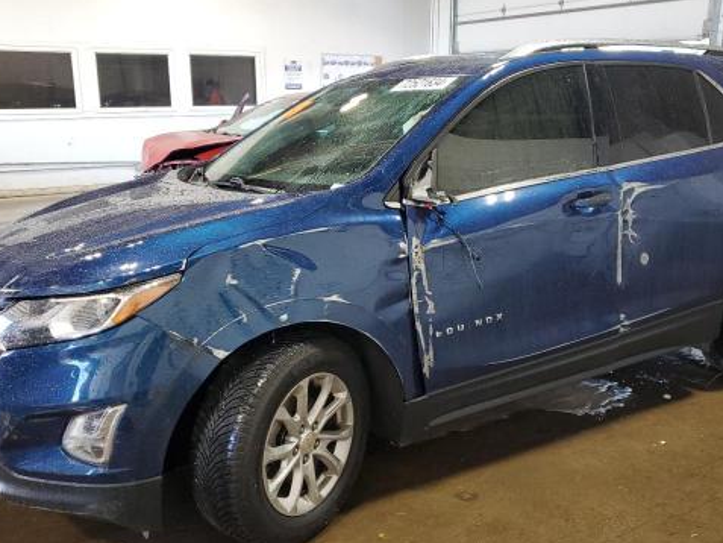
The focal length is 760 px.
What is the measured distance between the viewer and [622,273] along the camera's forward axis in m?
3.28

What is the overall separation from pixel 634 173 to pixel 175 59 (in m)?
11.3

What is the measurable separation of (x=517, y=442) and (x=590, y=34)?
9782mm

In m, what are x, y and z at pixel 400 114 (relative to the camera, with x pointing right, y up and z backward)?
(0.16, 0.62, -3.03)

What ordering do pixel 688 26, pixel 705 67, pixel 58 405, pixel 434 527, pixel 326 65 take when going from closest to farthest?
pixel 58 405, pixel 434 527, pixel 705 67, pixel 688 26, pixel 326 65

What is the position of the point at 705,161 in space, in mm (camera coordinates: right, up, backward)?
(1610, 514, -3538)

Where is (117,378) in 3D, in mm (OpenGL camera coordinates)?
(-709, -312, -2231)

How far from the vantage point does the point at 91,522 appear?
113 inches

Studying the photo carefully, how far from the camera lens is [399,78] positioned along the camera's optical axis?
3.39 m

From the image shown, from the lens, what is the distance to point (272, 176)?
3.07 metres

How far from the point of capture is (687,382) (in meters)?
4.12

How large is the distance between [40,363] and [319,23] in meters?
13.0

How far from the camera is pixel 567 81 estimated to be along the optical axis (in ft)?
10.6

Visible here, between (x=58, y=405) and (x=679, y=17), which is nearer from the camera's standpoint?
(x=58, y=405)

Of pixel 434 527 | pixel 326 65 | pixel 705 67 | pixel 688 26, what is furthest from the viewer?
pixel 326 65

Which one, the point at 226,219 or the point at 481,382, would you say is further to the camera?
the point at 481,382

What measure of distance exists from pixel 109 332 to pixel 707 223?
272 centimetres

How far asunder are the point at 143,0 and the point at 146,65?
1.01 metres

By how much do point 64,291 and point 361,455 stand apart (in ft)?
3.90

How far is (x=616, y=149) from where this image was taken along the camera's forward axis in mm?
3272

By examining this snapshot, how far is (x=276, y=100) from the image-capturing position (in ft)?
29.8

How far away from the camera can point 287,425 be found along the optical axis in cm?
254
